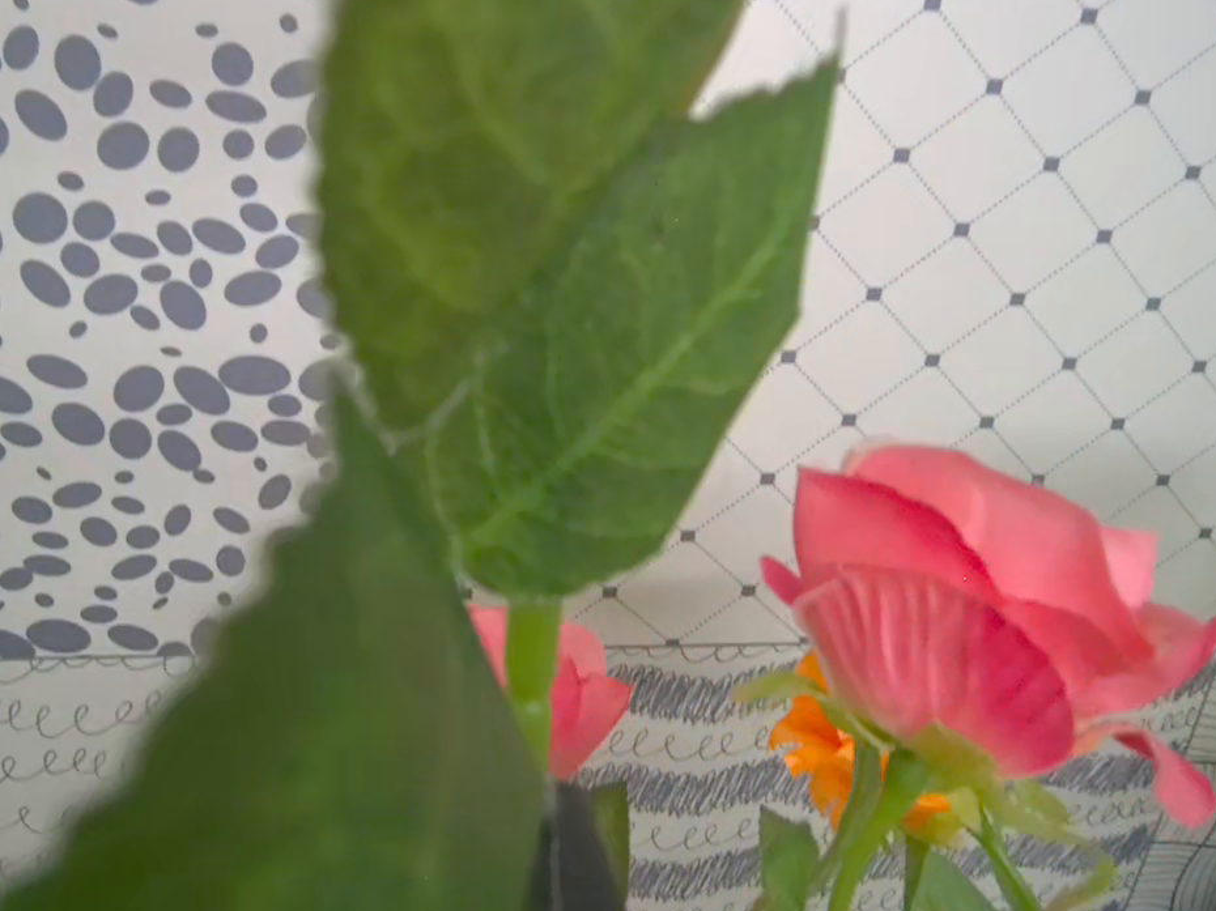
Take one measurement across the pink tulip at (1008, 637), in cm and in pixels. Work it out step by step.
Actual span ≈ 4.2 cm
Edge pixels: (966, 739), (1067, 501)
Span in the image = √((1067 - 966)² + (739 - 501)²) = 259 px
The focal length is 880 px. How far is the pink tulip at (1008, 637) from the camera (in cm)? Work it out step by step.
Distance = focal length · actual span / span in the image = 880 · 4.2 / 259 = 14.3 cm
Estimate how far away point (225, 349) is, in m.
0.353
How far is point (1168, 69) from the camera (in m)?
0.366
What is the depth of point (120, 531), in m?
0.373
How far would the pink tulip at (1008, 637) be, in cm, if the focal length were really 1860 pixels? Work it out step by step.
Distance = focal length · actual span / span in the image = 1860 · 4.2 / 259 = 30.2 cm
